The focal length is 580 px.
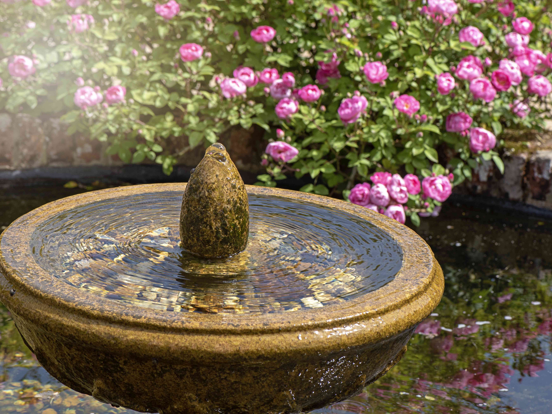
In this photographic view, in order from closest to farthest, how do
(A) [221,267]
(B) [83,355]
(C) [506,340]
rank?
(B) [83,355]
(A) [221,267]
(C) [506,340]

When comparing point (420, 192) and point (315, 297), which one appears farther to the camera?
point (420, 192)

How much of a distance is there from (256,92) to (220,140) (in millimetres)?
680

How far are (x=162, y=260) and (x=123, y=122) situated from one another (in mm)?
2541

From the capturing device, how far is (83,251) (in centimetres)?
205

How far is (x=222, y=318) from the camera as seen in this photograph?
1.53m

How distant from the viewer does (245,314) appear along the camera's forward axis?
1.61 metres

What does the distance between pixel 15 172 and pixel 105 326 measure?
12.3 feet

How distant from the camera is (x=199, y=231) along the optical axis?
2.01m

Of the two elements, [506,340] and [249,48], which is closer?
[506,340]

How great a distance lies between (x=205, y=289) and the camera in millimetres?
1816

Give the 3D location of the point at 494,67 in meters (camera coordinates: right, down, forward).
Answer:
(1.79, -1.14, 4.78)

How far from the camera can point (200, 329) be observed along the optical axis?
1.47 metres

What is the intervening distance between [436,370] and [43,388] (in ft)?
6.04

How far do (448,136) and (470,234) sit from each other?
2.43 ft

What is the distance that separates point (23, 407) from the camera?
2.44m

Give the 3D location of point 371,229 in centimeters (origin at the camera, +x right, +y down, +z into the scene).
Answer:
(39, 9, 238)

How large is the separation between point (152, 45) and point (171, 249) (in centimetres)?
339

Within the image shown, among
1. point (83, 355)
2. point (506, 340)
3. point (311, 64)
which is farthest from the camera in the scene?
point (311, 64)

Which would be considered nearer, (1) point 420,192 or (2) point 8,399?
(2) point 8,399

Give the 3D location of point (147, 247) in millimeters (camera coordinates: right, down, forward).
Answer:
(-485, 151, 2174)

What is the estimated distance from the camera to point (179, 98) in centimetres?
464

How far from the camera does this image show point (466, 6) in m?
4.51
